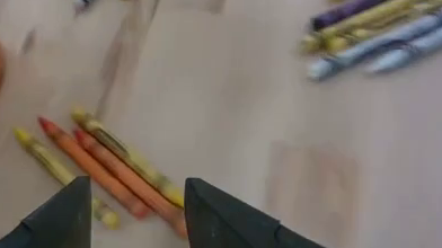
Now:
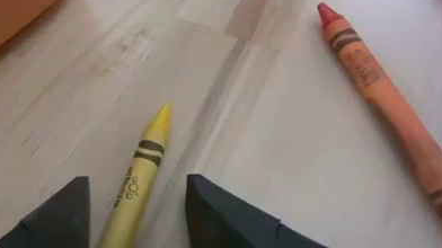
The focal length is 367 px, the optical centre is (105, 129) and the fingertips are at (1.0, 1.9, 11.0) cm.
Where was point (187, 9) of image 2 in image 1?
[76, 66]
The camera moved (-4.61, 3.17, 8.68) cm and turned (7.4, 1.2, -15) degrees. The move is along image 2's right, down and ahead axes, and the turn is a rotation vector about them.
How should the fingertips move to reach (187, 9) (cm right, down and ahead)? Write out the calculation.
In image 1: (76, 66)
Lens distortion: small
Without the rotation = (76, 66) rotated by (-7.4, -1.2, 15) degrees = (80, 107)
Shift in x = 80 - 187 = -107 px
Pixels from centre = 80 - 105 = -25 px
Depth = (focal length * move right - pixels from centre * move ahead) / shift = (367 * (-4.61) - (-25) * 8.68) / (-107) = (-1691.87 - (-217)) / (-107) = -1474.87 / (-107) = 13.8 cm
Right of the camera = (x - centre x) * depth / focal length = (187 - 105) * 13.8 / 367 = 3.1 cm
Down from the camera = (y - centre y) * depth / focal length = (9 - 129) * 13.8 / 367 = -4.5 cm
Offset = (right, down, depth) - fingertips = (3.1, -4.5, 13.8) - (1.0, 1.9, 11.0) = (2.1, -6.4, 2.8) cm
Between the fingers? no
